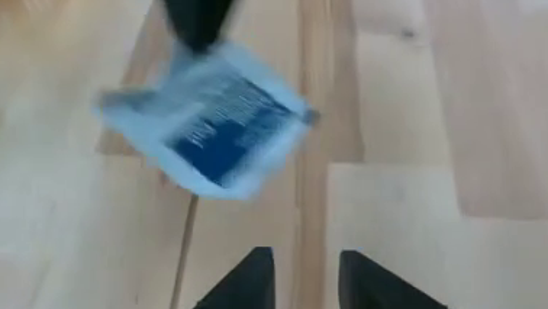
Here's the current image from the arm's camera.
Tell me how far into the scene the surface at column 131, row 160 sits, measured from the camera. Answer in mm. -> Depth: 173 mm.
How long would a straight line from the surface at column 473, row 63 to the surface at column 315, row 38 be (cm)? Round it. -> approx 7 cm
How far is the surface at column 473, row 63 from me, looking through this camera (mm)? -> It's about 198 mm away.
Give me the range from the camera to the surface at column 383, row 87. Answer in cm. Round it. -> Looks like 19 cm.
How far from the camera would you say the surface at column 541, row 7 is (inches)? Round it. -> Close to 9 in.
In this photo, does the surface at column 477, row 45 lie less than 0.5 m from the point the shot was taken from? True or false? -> true
